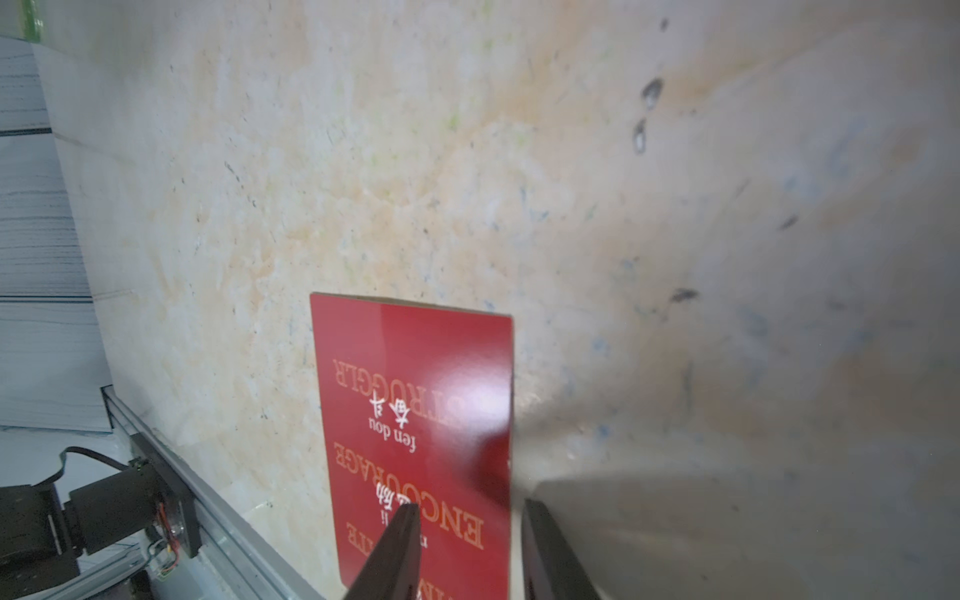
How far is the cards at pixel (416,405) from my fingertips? about 3.5cm
